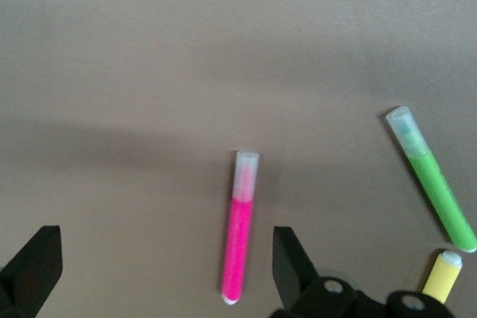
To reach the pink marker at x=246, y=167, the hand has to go right.
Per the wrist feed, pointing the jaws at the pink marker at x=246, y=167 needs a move up.
